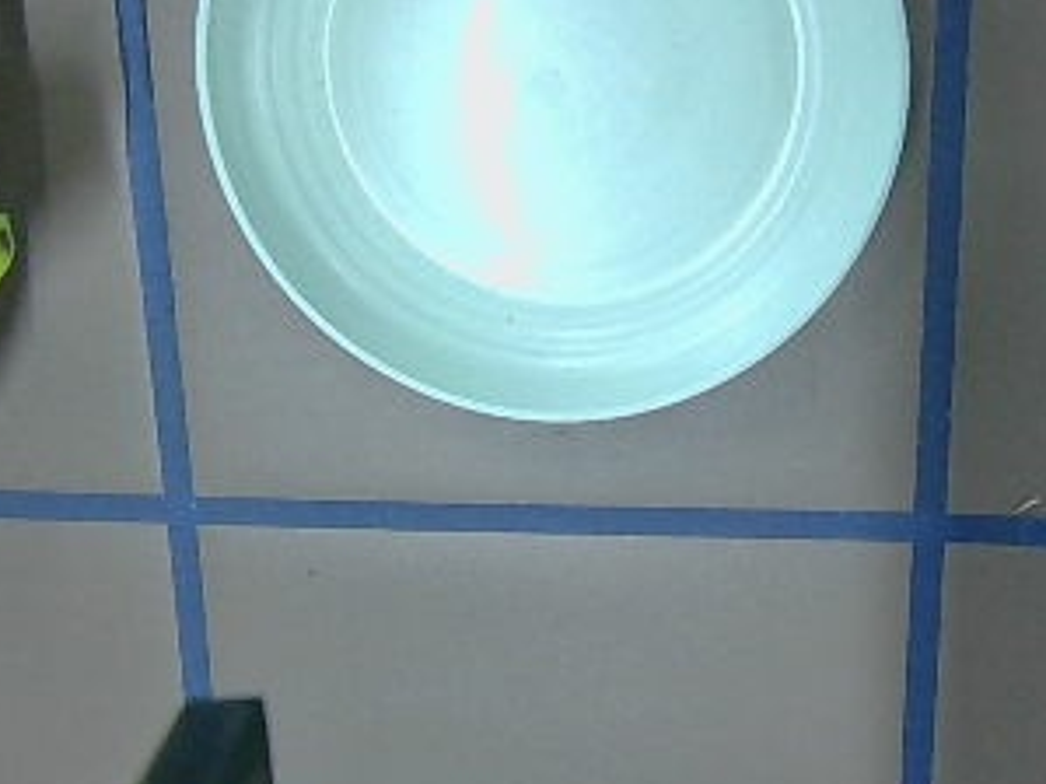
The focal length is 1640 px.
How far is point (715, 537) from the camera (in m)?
0.51
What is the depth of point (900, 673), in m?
0.52
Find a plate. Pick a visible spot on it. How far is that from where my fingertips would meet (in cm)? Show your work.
Where the fingertips would meet: at (762, 724), depth ≈ 15.9 cm
Plate: at (557, 50), depth ≈ 46.8 cm
Ahead = object depth − fingertip depth = 46.8 − 15.9 = 30.9 cm
Right of the fingertips ≈ -3.6 cm
Down from the fingertips ≈ -11.8 cm
Total distance = √(ahead² + right² + down²) = √(30.9² + (-3.6)² + (-11.8)²) = 33.3 cm
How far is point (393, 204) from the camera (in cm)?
48.4
